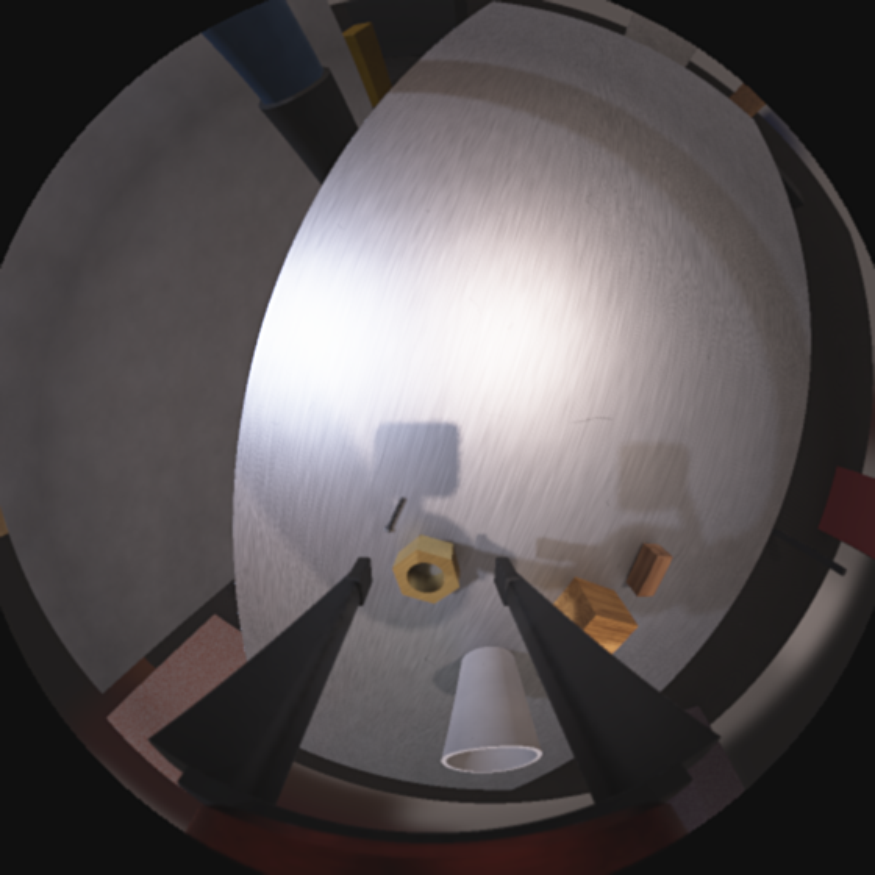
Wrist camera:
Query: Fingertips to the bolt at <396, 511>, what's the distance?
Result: 58 mm
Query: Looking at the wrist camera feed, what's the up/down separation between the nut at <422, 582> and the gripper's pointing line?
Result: 34 mm down
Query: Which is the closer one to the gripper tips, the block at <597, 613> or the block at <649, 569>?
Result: The block at <597, 613>
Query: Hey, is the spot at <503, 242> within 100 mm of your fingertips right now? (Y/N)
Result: N
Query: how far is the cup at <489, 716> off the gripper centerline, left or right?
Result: 35 mm to the right
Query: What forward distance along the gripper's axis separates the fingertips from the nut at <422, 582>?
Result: 49 mm
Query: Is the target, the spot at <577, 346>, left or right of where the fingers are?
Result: Right
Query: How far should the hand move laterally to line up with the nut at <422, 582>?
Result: 7 mm to the left
